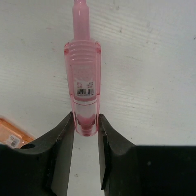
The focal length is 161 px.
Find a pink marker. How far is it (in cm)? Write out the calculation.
Location: (83, 82)
Edges: (65, 68), (100, 68)
Apparent span = 100 − 65 = 35 px
Real span ≈ 2.6 cm
Distance = focal length × real span / apparent span = 161 × 2.6 / 35 = 12.0 cm
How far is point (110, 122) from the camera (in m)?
0.209
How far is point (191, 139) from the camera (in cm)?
21.7
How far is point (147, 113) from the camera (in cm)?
20.5
